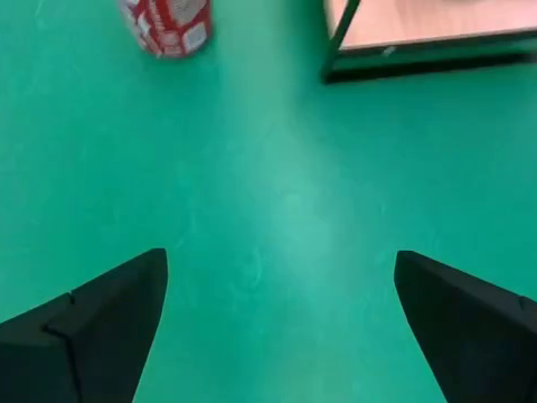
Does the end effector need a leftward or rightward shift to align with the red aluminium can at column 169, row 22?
Left.
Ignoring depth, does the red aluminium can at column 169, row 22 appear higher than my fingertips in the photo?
Yes.
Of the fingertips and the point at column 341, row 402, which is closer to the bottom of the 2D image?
The point at column 341, row 402.
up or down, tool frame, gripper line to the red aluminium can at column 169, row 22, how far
8.3 cm up.
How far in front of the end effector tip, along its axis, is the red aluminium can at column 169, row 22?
16.1 cm.
